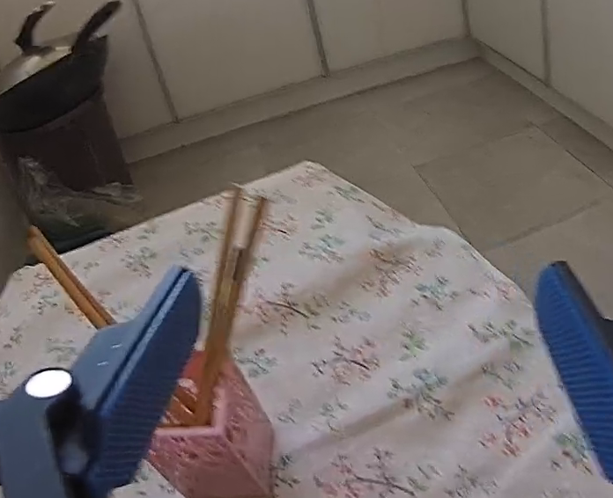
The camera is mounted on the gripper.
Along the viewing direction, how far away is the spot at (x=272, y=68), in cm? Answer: 129.7 centimetres
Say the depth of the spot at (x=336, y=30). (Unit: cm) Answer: 126.6 centimetres
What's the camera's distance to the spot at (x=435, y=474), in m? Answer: 0.352 metres
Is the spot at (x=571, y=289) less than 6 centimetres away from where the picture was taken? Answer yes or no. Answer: No
